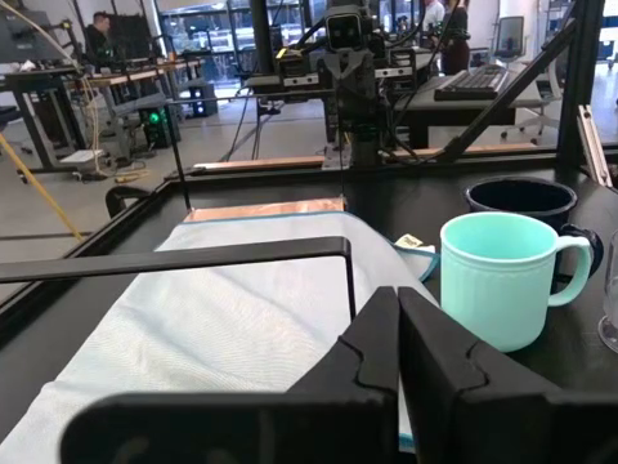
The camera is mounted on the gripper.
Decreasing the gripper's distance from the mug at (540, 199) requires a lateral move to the right.
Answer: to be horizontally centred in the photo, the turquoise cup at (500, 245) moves left.
